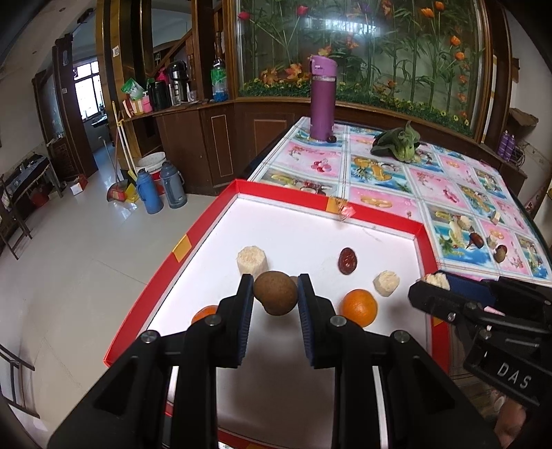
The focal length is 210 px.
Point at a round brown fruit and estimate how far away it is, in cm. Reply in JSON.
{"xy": [275, 289], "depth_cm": 10.3}
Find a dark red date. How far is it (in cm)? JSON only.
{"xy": [347, 258], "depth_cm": 19.6}
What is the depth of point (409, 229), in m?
0.23
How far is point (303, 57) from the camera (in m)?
0.97
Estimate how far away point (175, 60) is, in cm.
124.2
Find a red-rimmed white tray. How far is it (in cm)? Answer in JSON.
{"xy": [275, 392], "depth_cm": 12.0}
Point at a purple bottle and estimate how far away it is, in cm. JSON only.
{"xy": [323, 67], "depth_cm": 37.1}
